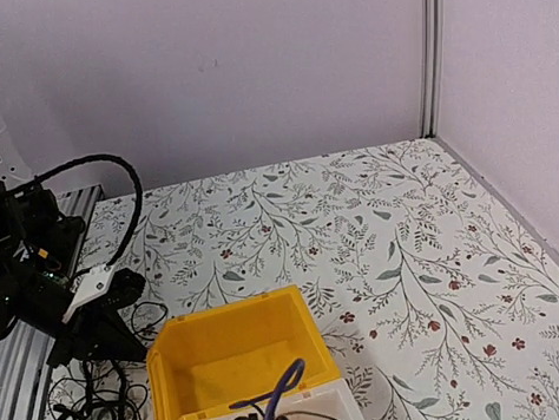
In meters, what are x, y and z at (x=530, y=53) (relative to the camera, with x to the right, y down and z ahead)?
(0.376, -0.235, 0.492)

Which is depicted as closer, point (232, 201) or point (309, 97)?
point (232, 201)

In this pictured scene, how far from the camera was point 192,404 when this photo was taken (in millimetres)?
382

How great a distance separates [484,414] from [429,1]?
2.348 ft

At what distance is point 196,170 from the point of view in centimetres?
82.8

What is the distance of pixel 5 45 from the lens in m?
0.59

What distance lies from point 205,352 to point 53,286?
180 mm

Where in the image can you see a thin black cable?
(287, 382)

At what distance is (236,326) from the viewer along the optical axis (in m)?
0.41

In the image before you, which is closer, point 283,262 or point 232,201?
point 283,262

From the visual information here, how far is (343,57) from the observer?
0.75m

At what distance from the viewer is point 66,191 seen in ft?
2.62

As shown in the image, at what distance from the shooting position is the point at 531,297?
17.52 inches

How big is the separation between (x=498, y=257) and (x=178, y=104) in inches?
24.19

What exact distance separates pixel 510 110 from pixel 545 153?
0.10m

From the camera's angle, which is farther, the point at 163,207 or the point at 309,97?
the point at 309,97

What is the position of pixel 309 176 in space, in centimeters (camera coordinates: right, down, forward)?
(5.5, -6.1, 73.1)

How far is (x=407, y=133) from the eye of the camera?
0.87 metres
